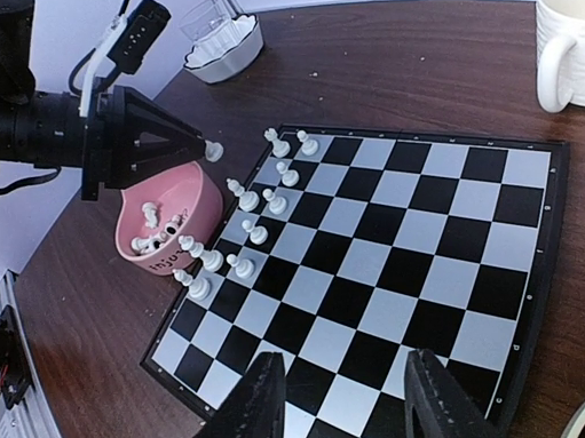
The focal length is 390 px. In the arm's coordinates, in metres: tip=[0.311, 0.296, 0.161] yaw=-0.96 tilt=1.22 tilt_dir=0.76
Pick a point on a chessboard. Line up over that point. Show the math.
Chessboard: pixel (413, 240)
Going straight down, the gripper lands at: (446, 417)
Gap right in the image ≈ -0.004 m
Gap up in the image ≈ 0.119 m
Image right, in the arm's axes = (cos(yaw), sin(yaw)) = (cos(-0.96), sin(-0.96)) = (0.574, -0.819)
Image up, in the arm's axes = (-sin(yaw), cos(yaw)) = (0.819, 0.574)
Move = gap right × image right + gap up × image up = -0.004 × (0.574, -0.819) + 0.119 × (0.819, 0.574) = (0.095, 0.072) m
Target = tip + move = (0.311, 0.296) + (0.095, 0.072) = (0.406, 0.368) m
Distance to move = √(0.095² + 0.072²) = 0.119 m
Lined up to begin with (within 0.02 m)? 0.119 ≥ 0.02, so no
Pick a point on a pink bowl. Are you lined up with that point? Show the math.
Pink bowl: pixel (184, 191)
Going straight down, the gripper lands at: (446, 417)
Gap right in the image ≈ -0.248 m
Gap up in the image ≈ 0.244 m
Image right, in the arm's axes = (cos(yaw), sin(yaw)) = (cos(-0.96), sin(-0.96)) = (0.574, -0.819)
Image up, in the arm's axes = (-sin(yaw), cos(yaw)) = (0.819, 0.574)
Move = gap right × image right + gap up × image up = -0.248 × (0.574, -0.819) + 0.244 × (0.819, 0.574) = (0.057, 0.343) m
Target = tip + move = (0.311, 0.296) + (0.057, 0.343) = (0.368, 0.639) m
Distance to move = √(0.057² + 0.343²) = 0.348 m
Lined up (within 0.02 m)? 0.348 ≥ 0.02, so no
